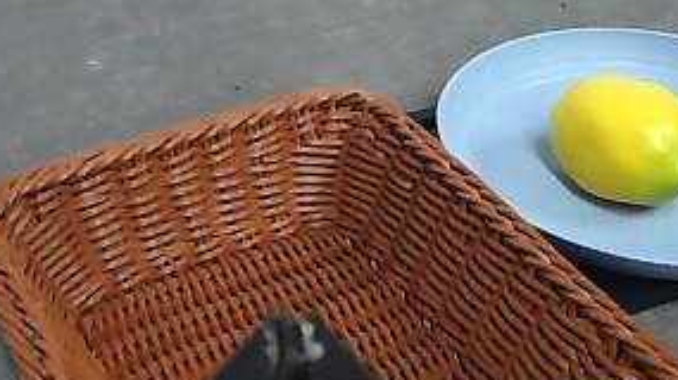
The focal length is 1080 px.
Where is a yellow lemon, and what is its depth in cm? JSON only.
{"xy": [624, 131], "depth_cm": 48.5}
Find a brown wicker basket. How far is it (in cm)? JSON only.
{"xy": [134, 260], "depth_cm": 46.3}
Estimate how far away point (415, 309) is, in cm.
44.9
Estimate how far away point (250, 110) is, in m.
0.477
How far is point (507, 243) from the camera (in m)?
0.408
